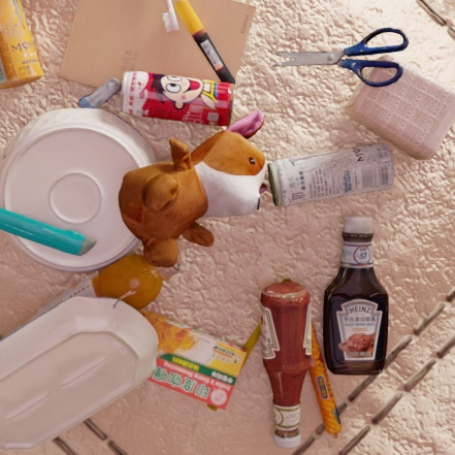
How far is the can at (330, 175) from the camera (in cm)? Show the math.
Endpoints: (269, 184), (393, 164)
Physical size ≈ 15.2 cm
Size in the image = √((393 − 269)² + (184 − 164)²) = 126 px
Focal length ≈ 950 px
Distance = focal length × physical size ÷ size in the image = 950 × 15.2 ÷ 126 = 114.6 cm
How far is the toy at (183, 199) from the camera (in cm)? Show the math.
Endpoints: (119, 210), (262, 124)
Physical size ≈ 19.2 cm
Size in the image = √((262 − 119)² + (210 − 124)²) = 167 px
Distance = focal length × physical size ÷ size in the image = 950 × 19.2 ÷ 167 = 109.2 cm
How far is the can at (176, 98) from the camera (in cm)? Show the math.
Endpoints: (120, 92), (232, 106)
Physical size ≈ 13.4 cm
Size in the image = √((232 − 120)² + (106 − 92)²) = 113 px
Distance = focal length × physical size ÷ size in the image = 950 × 13.4 ÷ 113 = 112.7 cm
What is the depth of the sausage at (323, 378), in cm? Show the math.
Endpoints: (311, 321), (339, 433)
Physical size ≈ 14.4 cm
Size in the image = √((339 − 311)² + (433 − 321)²) = 115 px
Distance = focal length × physical size ÷ size in the image = 950 × 14.4 ÷ 115 = 119.0 cm
